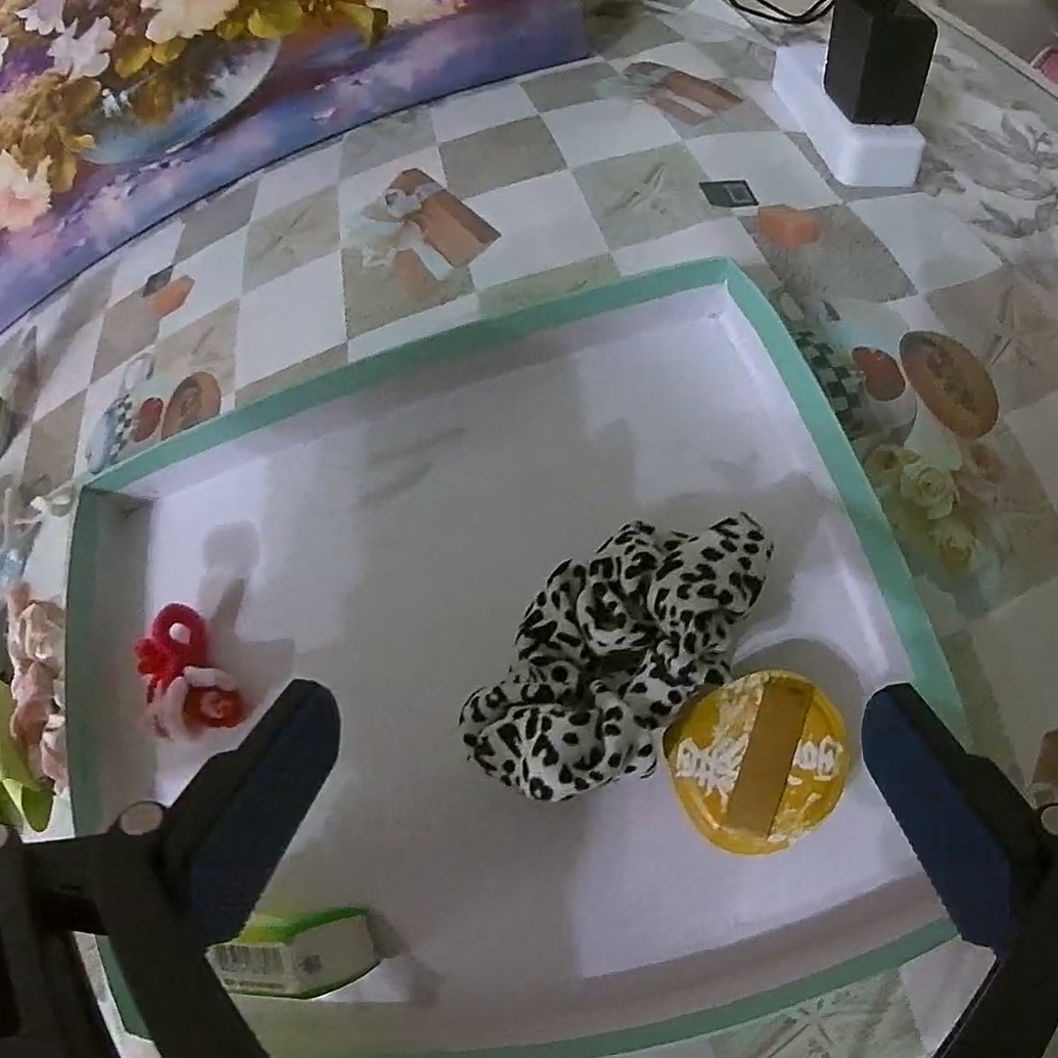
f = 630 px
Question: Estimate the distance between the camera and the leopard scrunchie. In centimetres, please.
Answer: 16.3

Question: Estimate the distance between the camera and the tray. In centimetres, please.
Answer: 18.4

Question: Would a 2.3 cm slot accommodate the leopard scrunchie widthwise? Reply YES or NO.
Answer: NO

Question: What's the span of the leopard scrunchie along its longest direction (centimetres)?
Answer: 8.7

